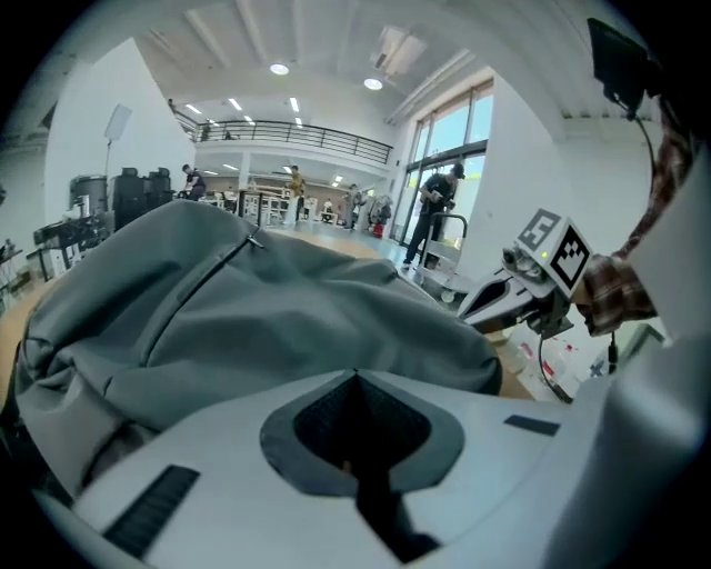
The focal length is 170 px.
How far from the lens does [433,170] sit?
3754 millimetres

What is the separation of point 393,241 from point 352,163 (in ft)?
10.628

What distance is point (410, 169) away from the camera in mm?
4665

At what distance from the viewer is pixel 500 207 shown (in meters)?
1.862

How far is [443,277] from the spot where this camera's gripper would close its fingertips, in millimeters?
2006

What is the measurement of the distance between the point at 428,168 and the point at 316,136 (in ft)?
12.951

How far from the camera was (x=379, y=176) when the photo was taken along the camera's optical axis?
566.6cm

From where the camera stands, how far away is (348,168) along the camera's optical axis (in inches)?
213.93

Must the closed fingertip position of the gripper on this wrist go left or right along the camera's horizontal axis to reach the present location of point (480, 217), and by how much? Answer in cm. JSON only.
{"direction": "right", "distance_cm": 201.0}

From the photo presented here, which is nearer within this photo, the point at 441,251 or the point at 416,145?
the point at 441,251

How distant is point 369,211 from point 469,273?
4593 millimetres

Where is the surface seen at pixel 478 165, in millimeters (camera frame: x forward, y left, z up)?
(2454, -2474, 2422)

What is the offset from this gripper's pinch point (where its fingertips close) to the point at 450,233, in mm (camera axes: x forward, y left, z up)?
(3172, -2092, 1195)

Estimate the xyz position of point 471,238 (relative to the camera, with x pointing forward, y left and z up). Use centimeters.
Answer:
(237.9, -193.1, 78.8)

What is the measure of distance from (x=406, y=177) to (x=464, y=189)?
9.151 feet

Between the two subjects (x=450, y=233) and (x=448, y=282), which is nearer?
(x=448, y=282)

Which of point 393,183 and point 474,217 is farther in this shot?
point 393,183

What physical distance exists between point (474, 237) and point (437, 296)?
1449 mm

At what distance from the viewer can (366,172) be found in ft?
18.289

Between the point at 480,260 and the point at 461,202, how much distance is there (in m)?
1.558

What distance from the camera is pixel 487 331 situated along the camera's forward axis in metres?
0.171

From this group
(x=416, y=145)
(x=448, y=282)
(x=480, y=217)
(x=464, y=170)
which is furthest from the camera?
(x=416, y=145)

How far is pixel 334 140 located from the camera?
15.660 feet

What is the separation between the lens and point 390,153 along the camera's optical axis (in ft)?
17.318

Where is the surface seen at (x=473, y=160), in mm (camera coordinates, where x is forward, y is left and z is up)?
(2532, -2462, 2591)

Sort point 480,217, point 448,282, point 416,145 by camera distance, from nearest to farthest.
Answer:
point 448,282, point 480,217, point 416,145
